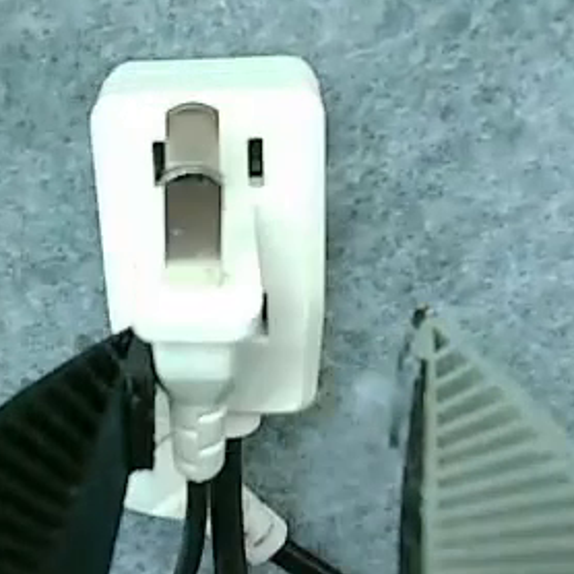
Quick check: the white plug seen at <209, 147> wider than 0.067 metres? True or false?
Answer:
false
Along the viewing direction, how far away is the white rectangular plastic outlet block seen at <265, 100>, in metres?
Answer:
0.11 metres
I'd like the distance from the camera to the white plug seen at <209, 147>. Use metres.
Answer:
0.11 metres
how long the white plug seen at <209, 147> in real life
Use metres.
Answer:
0.05 metres
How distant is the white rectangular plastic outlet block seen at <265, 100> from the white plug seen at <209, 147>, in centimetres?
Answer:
1 centimetre
